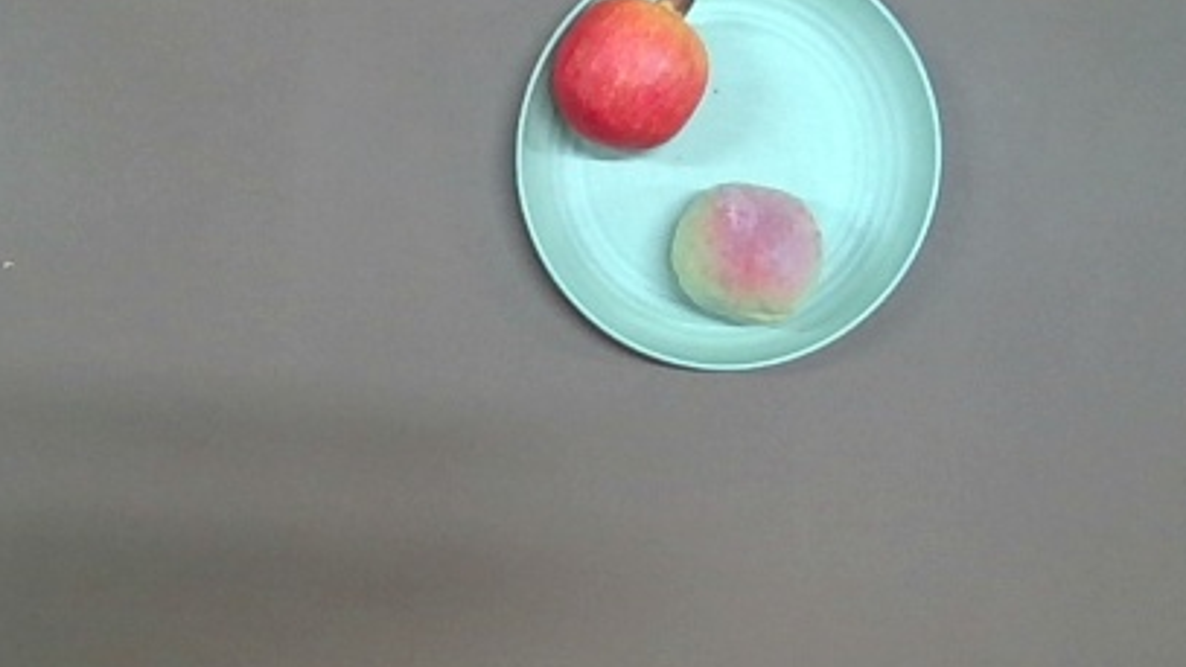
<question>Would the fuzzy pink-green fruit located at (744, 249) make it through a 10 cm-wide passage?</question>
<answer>yes</answer>
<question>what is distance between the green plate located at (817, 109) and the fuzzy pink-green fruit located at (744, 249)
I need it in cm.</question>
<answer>around 11.1 cm</answer>
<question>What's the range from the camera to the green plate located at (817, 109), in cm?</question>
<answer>around 61.0 cm</answer>
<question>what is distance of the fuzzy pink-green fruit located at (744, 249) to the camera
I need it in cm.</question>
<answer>around 55.3 cm</answer>
